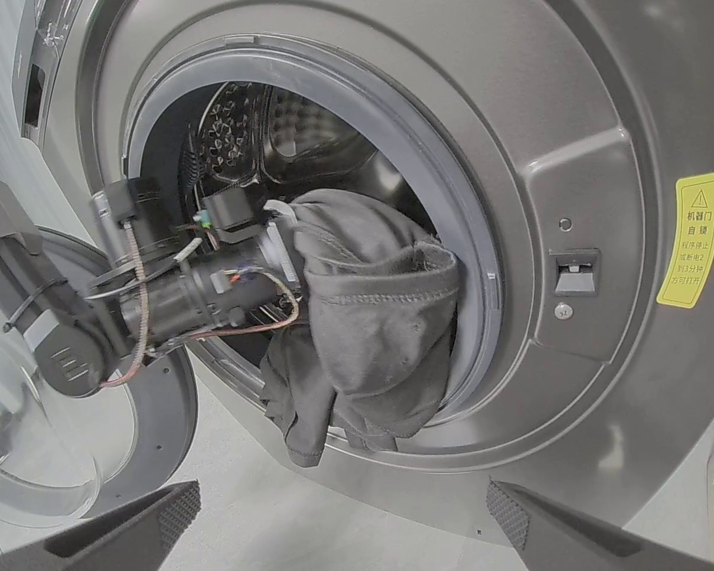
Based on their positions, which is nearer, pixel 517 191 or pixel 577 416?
pixel 517 191

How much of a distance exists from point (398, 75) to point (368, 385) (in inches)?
5.59

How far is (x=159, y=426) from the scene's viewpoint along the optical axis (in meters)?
0.327

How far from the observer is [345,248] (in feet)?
0.570

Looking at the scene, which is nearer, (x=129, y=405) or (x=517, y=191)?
(x=517, y=191)

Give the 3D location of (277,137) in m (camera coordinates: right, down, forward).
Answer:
(-0.131, -0.257, 0.498)

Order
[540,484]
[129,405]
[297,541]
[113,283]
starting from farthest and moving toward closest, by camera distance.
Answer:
1. [297,541]
2. [129,405]
3. [540,484]
4. [113,283]

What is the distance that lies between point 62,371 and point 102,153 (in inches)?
7.71

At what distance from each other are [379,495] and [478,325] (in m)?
0.394

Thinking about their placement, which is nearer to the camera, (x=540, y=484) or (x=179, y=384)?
(x=540, y=484)

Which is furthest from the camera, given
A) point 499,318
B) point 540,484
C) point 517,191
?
point 540,484

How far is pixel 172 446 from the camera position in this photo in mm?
342

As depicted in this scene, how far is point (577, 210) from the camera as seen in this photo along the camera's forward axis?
10.4 centimetres

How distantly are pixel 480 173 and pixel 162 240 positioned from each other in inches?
7.72

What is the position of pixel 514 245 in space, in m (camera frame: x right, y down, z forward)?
(0.068, -0.019, 0.126)

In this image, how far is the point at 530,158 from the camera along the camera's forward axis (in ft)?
0.344

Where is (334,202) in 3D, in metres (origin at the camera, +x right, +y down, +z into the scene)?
(-0.014, -0.053, 0.195)

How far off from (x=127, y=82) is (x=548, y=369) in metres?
0.320

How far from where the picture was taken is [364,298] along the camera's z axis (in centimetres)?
15.0

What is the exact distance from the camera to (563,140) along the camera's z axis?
94 millimetres

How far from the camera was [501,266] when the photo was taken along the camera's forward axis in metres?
0.133

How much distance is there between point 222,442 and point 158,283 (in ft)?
2.434

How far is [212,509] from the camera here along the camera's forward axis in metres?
0.546
